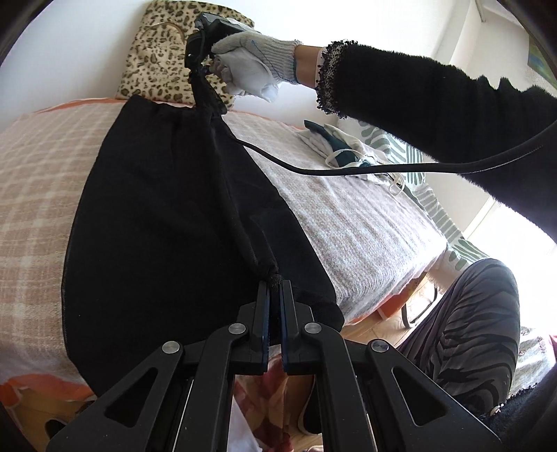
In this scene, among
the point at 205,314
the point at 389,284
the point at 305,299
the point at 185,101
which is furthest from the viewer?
the point at 185,101

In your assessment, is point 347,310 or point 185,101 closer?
point 347,310

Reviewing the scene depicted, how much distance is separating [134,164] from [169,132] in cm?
10.8

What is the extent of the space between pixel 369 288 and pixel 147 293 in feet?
0.80

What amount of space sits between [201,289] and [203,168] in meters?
0.15

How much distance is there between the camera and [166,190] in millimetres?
190

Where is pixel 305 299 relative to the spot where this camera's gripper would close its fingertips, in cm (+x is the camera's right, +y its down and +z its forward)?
(2.3, 1.7, 2.3)

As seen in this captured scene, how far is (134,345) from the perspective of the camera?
0.303ft

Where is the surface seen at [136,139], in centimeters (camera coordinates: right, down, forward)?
(-19.0, -12.4, 23.4)

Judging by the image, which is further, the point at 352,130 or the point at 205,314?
the point at 352,130

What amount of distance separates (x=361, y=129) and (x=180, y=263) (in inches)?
36.00

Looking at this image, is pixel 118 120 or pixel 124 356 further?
pixel 118 120

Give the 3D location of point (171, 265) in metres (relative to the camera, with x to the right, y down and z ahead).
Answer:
(-0.074, 0.026, 0.142)

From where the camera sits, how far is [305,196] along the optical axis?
0.34 meters

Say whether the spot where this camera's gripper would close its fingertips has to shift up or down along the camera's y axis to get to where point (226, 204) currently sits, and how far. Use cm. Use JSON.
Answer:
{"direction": "up", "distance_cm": 5.7}

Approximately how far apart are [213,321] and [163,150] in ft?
0.72

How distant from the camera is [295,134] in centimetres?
64.2

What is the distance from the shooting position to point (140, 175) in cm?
18.7

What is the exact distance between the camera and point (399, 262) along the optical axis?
1.045 ft

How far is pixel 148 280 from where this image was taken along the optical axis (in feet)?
0.41

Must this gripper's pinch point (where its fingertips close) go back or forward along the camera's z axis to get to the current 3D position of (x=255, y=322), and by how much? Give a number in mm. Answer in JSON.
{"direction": "back", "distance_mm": 54}

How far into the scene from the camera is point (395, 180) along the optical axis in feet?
1.79

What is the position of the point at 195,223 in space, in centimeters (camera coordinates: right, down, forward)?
(-6.7, -0.5, 17.4)

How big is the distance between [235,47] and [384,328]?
857mm

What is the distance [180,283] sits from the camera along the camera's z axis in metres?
0.14

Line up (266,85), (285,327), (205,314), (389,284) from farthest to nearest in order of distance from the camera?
(389,284) → (266,85) → (205,314) → (285,327)

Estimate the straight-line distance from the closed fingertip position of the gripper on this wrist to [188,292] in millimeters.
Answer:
59
